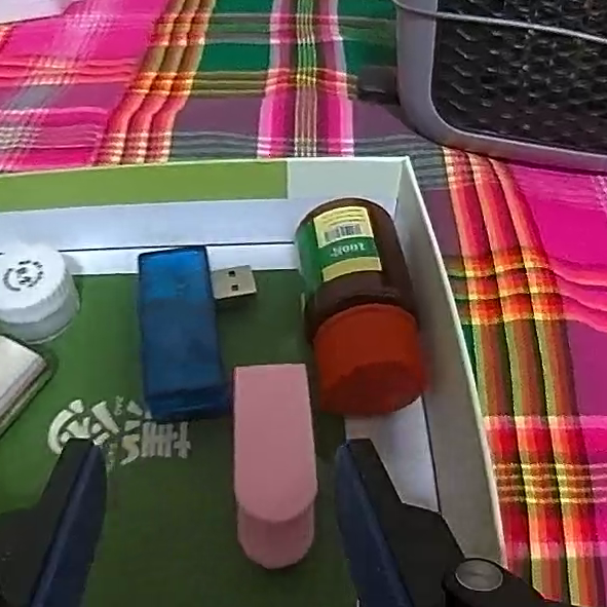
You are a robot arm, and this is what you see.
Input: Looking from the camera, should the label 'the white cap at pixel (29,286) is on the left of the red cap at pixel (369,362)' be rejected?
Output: No
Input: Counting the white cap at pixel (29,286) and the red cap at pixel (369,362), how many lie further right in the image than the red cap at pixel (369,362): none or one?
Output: None
